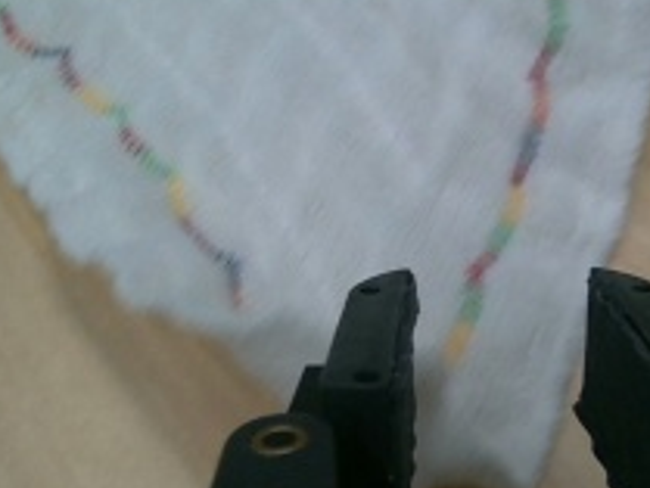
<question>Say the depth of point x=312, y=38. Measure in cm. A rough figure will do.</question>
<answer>21 cm</answer>
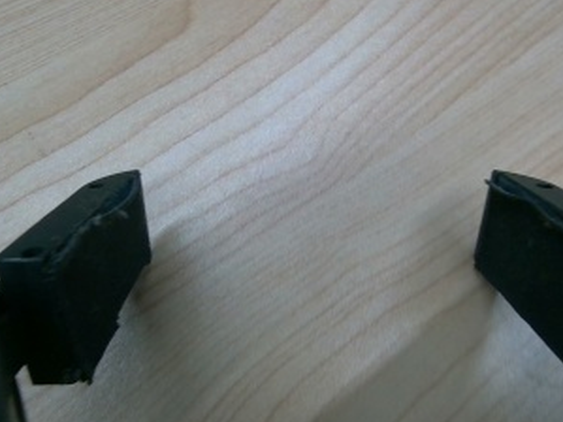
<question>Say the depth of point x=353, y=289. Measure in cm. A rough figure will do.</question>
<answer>10 cm</answer>
